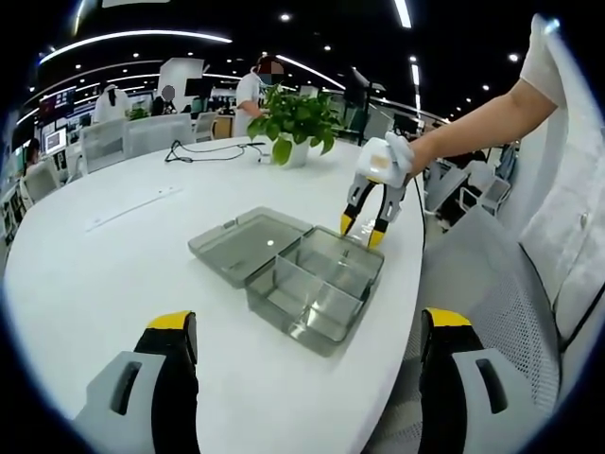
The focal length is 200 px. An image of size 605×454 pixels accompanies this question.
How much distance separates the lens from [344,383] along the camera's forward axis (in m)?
0.15

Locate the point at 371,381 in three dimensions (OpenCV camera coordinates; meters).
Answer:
(0.068, 0.163, 0.152)

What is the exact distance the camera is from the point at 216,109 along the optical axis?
151.55 inches

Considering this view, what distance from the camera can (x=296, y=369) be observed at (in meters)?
0.16

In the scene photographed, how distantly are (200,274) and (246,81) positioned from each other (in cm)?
163.3

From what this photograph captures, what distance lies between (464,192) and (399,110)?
377.9 centimetres

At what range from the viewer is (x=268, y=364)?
160 mm

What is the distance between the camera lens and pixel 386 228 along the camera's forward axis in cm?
31.6

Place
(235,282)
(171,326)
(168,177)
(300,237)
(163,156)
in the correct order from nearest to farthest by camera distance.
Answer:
(171,326)
(235,282)
(300,237)
(168,177)
(163,156)

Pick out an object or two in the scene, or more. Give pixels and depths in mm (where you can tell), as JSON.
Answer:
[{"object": "box", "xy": [312, 280]}, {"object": "potted plant", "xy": [296, 121], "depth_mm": 610}]

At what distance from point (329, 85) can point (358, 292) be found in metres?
5.64

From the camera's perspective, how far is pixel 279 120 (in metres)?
0.61

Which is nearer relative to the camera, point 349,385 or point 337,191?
point 349,385

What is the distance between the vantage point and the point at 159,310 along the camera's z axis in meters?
0.17

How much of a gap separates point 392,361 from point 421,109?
5.99 metres

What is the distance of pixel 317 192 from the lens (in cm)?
54.8

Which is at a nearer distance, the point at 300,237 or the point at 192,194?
the point at 300,237

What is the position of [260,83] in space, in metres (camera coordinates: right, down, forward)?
(-0.382, -1.170, 1.306)
